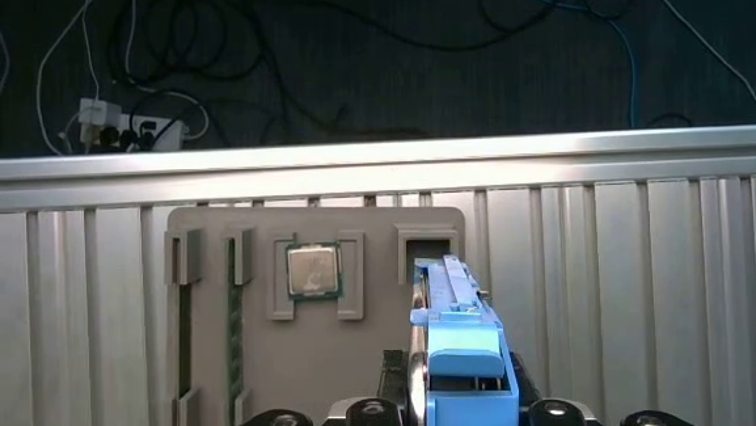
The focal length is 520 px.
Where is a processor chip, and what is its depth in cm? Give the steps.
Location: (312, 264)
Edge pixels: (312, 244), (315, 296)
Size in the image = sqrt((315 - 312)^2 + (296 - 244)^2) = 52 px
Actual size: about 3.6 cm
Depth = focal length * actual size / size in the image = 520 * 3.6 / 52 = 36.0 cm
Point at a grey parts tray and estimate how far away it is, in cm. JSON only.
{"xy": [290, 299], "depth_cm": 35.2}
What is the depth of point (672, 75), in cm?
123.1
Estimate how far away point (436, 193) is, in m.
0.373
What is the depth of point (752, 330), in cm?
37.6
